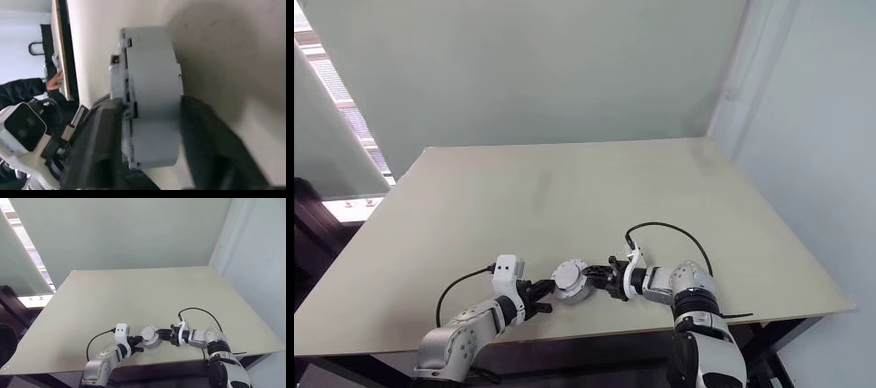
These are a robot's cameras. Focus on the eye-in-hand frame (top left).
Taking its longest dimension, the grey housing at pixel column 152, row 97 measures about 78 mm.
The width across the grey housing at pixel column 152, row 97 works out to 27 mm.
